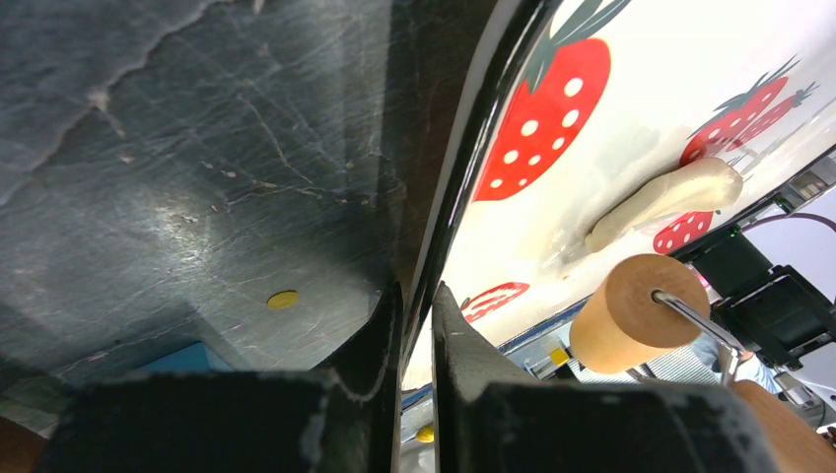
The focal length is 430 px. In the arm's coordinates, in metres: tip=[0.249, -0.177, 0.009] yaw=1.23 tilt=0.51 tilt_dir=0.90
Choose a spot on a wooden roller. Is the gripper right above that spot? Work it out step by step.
Wooden roller: at (628, 329)
Spot straight below the gripper: (414, 282)
Error right in the image ≈ 0.074 m
Error up in the image ≈ -0.031 m
Image right, in the arm's axes = (cos(yaw), sin(yaw)) = (cos(1.23), sin(1.23)) = (0.334, 0.942)
Image up, in the arm's axes = (-sin(yaw), cos(yaw)) = (-0.942, 0.334)
Move = error right * image right + error up * image up = 0.074 * (0.334, 0.942) + (-0.031) * (-0.942, 0.334) = (0.054, 0.059) m
New position = tip + move = (0.249, -0.177) + (0.054, 0.059) = (0.303, -0.118) m
Distance to move = sqrt(0.054^2 + 0.059^2) = 0.080 m
Lined up (within 0.02 m)? 0.080 >= 0.02, so no
